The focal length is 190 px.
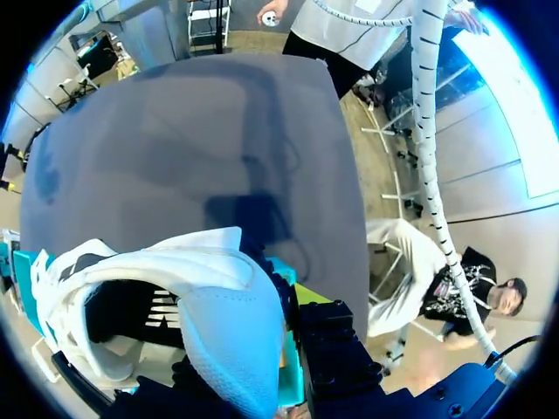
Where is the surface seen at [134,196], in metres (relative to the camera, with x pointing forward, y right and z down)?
(0.343, -0.341, -0.041)

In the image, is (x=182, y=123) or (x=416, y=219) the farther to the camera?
(x=416, y=219)

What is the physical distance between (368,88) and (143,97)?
6.416 feet

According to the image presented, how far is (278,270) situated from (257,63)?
23.61 inches

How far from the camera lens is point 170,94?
38.6 centimetres

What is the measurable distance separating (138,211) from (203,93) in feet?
1.159

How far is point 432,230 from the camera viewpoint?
115.4cm

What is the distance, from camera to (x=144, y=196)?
34.8cm

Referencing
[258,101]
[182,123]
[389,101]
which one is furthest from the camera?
[389,101]

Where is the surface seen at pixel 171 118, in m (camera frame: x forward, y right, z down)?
(0.380, -0.280, -0.252)

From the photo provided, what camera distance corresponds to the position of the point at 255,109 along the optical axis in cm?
42.1

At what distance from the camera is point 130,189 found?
1.121 ft

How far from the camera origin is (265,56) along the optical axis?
45.5 centimetres

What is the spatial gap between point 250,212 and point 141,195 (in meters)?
0.266

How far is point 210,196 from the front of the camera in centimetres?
37.6

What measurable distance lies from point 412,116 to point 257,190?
180.0 cm

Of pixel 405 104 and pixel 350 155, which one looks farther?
pixel 405 104

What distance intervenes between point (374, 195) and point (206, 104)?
4.430 feet

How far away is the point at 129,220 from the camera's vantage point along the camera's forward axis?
334 millimetres

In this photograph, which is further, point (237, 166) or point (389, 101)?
point (389, 101)

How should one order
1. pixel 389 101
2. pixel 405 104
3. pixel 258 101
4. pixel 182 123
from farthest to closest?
pixel 389 101, pixel 405 104, pixel 258 101, pixel 182 123

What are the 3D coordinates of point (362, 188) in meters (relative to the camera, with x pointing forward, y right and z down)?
(1.322, 0.660, -0.201)

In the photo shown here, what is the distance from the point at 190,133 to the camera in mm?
385
